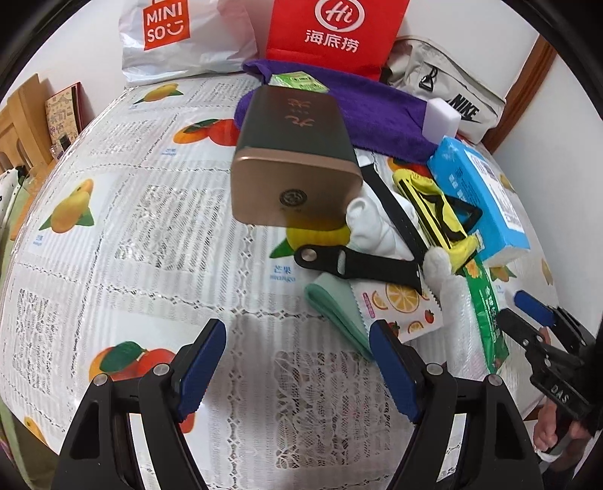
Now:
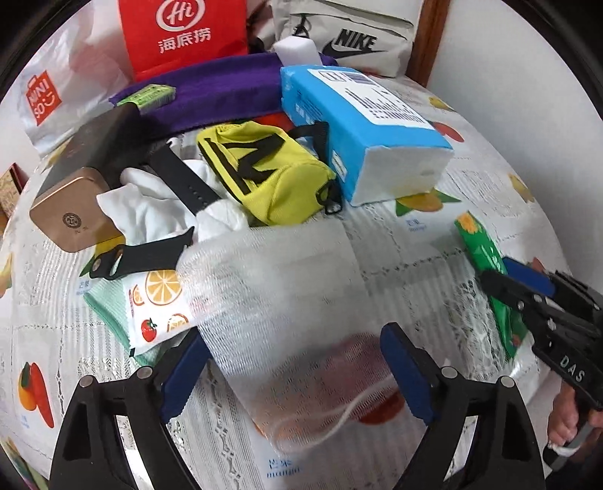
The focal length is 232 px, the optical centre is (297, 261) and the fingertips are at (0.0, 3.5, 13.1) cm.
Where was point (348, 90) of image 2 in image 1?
[491, 187]
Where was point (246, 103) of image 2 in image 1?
[412, 149]
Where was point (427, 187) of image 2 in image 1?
[506, 265]
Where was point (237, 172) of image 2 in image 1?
[439, 226]
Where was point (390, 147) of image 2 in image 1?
[513, 246]
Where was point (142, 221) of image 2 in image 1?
[382, 237]
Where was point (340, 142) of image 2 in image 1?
[486, 228]
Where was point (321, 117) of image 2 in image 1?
[477, 203]
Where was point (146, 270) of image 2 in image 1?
[385, 280]
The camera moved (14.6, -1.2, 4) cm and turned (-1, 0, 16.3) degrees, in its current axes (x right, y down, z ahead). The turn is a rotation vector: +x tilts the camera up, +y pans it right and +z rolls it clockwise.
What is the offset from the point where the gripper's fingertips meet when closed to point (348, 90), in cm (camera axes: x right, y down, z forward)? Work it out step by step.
Same point in image 1: (491, 187)
Lens distortion: too large to triangulate
Depth ≈ 14.2 cm
Right of the camera ≈ 3.9 cm
Down from the camera ≈ -13.4 cm
From the fingertips = (right, down, depth) − fingertips = (3.9, -13.4, 14.2) − (0.0, 3.5, 13.1) = (3.9, -16.9, 1.1) cm
Would closing now pinch that exact spot? no
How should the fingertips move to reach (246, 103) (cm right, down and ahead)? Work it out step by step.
Same point in image 1: (412, 149)
Lens distortion: too large to triangulate
Depth ≈ 19.3 cm
Right of the camera ≈ -5.2 cm
Down from the camera ≈ -16.3 cm
From the fingertips = (right, down, depth) − fingertips = (-5.2, -16.3, 19.3) − (0.0, 3.5, 13.1) = (-5.2, -19.8, 6.2) cm
Would closing now pinch that exact spot? no
